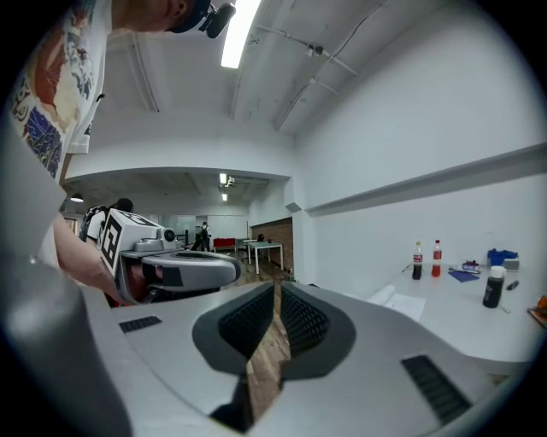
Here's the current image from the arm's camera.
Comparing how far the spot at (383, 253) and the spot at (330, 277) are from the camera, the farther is the spot at (330, 277).
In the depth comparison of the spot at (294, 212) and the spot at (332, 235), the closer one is the spot at (332, 235).
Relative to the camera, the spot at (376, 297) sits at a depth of 0.5 m.
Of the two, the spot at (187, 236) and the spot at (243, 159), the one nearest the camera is the spot at (243, 159).
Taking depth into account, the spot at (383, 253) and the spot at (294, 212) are 1.7 m apart.
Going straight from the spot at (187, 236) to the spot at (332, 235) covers 6.3 m.
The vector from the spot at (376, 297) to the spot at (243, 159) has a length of 2.4 m.
